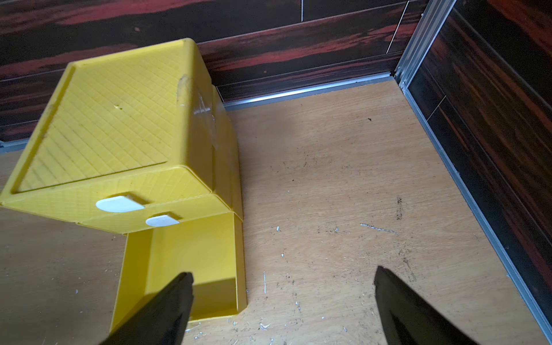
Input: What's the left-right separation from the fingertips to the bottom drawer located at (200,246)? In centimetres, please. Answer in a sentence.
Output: The lateral move that lines the hand up with the bottom drawer located at (200,246) is 15.4cm to the left.
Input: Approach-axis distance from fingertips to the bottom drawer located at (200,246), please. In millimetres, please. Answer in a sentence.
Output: In the pointing direction, the distance still to close between the jaws and the bottom drawer located at (200,246) is 207mm.
